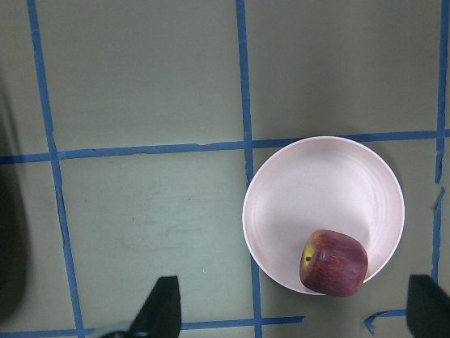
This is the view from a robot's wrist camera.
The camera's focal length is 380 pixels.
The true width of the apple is 3 in.
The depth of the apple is 16 in.
